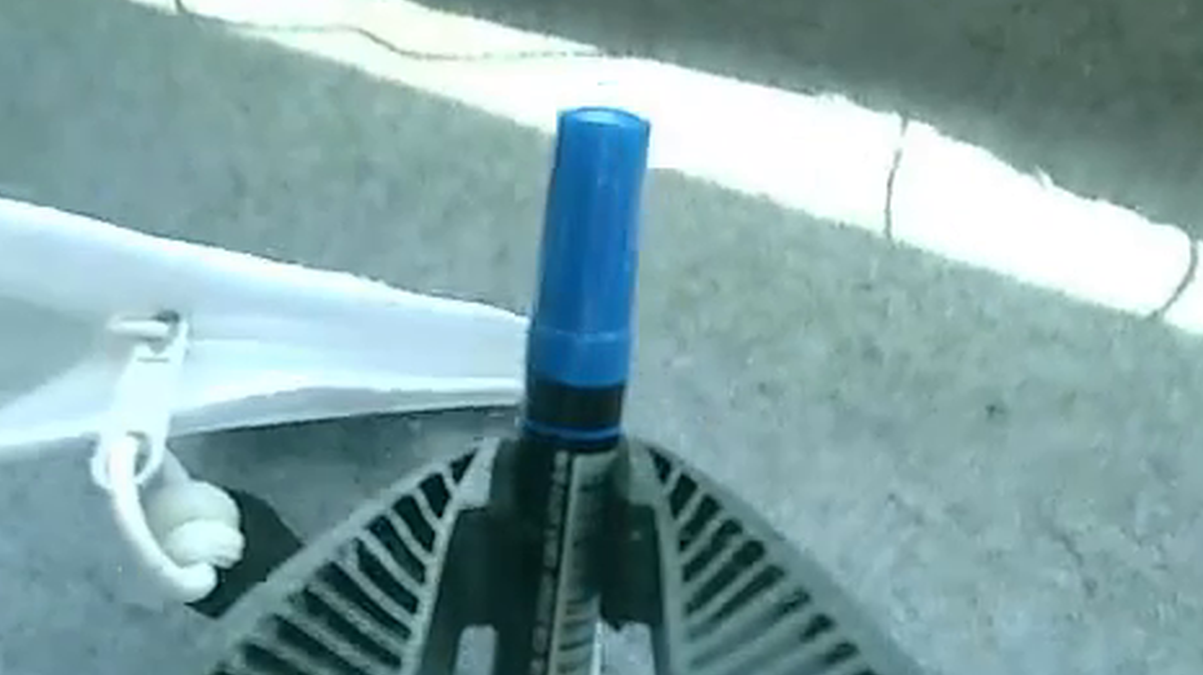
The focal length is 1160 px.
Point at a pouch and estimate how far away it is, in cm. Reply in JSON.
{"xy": [55, 332], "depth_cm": 19.8}
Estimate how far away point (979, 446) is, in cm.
33.2
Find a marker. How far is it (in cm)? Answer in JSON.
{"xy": [585, 278], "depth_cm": 12.2}
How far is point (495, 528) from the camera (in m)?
0.122
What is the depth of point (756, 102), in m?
0.416
